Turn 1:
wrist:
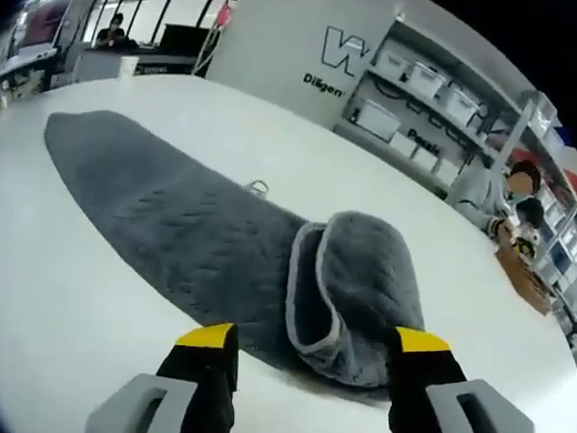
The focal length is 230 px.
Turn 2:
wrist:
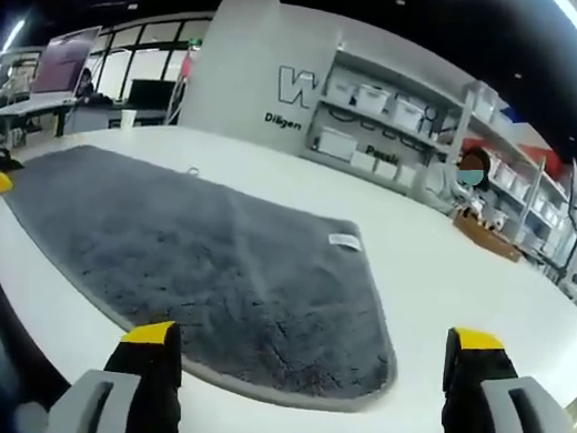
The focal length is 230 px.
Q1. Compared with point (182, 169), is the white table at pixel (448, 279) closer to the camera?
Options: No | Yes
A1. Yes

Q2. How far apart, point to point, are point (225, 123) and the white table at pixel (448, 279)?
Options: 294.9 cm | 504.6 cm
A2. 294.9 cm

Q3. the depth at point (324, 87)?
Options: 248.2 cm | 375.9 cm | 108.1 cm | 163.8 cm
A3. 248.2 cm

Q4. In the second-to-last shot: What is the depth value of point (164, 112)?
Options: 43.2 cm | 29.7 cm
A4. 43.2 cm

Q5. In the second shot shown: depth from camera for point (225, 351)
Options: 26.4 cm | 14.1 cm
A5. 14.1 cm

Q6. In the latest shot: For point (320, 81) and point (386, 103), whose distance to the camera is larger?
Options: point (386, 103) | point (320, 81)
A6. point (320, 81)

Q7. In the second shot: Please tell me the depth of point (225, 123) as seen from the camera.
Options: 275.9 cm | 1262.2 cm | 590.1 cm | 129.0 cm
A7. 275.9 cm

